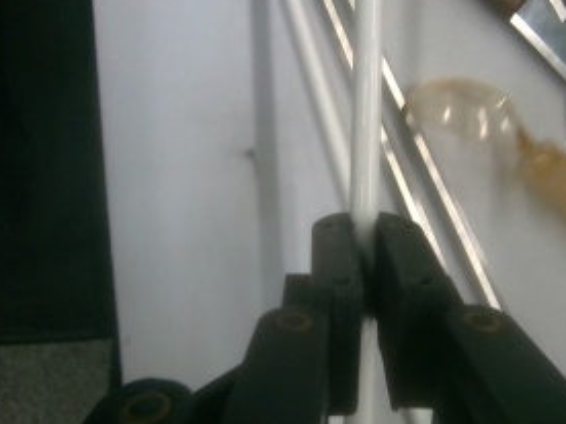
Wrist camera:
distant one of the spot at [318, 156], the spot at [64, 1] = The spot at [64, 1]
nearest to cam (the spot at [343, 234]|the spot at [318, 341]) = The spot at [318, 341]
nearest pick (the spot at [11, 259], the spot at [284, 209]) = The spot at [284, 209]
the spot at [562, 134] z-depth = 15.5cm
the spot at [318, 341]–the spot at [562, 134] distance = 14.4cm
